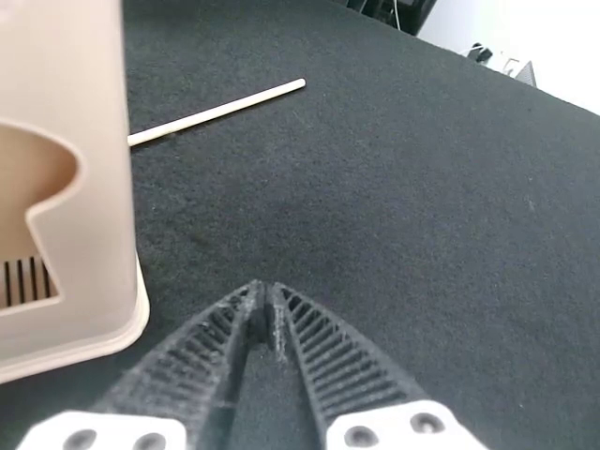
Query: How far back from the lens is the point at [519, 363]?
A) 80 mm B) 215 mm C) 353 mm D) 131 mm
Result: B) 215 mm
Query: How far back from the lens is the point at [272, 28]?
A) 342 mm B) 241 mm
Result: A) 342 mm
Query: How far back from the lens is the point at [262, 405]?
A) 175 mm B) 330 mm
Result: A) 175 mm
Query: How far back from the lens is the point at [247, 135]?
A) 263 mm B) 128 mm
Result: A) 263 mm
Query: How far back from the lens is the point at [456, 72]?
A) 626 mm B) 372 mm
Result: B) 372 mm
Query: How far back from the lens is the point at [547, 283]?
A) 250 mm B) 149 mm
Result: A) 250 mm
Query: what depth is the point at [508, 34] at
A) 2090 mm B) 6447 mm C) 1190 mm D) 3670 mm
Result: C) 1190 mm
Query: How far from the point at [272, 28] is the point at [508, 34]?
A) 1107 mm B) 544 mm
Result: A) 1107 mm
